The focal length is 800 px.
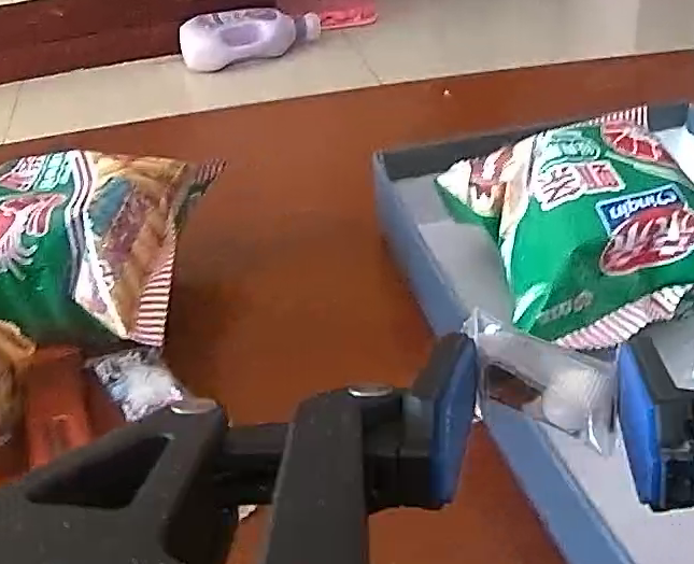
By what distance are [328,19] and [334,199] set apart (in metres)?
1.645

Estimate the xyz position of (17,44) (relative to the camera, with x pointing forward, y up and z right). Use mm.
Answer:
(1782, 531, -832)

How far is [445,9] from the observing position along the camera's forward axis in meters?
2.076

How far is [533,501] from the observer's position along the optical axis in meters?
0.247

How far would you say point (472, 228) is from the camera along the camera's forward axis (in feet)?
1.189

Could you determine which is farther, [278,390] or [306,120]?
[306,120]

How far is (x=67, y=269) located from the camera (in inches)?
11.88

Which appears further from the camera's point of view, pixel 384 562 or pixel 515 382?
pixel 384 562

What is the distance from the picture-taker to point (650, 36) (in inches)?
73.33

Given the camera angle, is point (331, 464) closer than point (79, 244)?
Yes

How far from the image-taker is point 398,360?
0.314m

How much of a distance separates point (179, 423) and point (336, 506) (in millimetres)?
31

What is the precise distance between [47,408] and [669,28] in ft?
6.648

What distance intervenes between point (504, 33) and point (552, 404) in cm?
190.9

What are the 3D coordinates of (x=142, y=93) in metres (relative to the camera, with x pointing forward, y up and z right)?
(1.720, 0.400, -0.470)

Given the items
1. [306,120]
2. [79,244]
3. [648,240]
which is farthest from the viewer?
[306,120]

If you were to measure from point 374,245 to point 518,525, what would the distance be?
169 millimetres

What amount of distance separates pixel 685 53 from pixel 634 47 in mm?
1393

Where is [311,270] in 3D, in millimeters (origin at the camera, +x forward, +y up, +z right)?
(367, 5, -16)

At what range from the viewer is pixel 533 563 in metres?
0.232

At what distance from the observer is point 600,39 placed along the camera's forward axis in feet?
6.088

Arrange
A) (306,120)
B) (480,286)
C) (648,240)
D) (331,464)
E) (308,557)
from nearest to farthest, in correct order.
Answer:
(308,557)
(331,464)
(648,240)
(480,286)
(306,120)

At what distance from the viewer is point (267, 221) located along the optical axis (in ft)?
1.322
